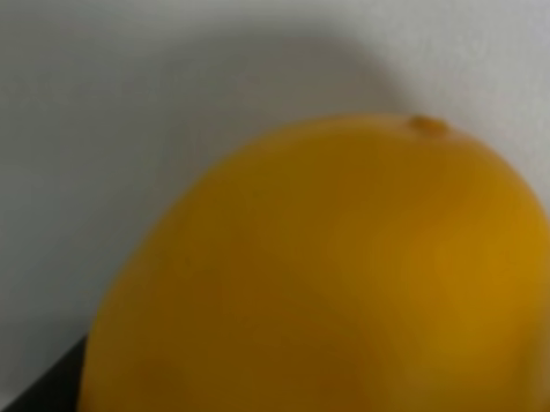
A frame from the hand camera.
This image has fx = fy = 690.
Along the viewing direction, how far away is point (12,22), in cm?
Roughly 11.9 centimetres from the viewpoint.
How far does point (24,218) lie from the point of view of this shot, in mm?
Looks like 127 millimetres.
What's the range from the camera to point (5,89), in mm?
Close to 122 millimetres.
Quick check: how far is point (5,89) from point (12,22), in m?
~0.011 metres
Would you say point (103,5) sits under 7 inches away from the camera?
Yes.
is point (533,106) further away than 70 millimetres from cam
Yes.
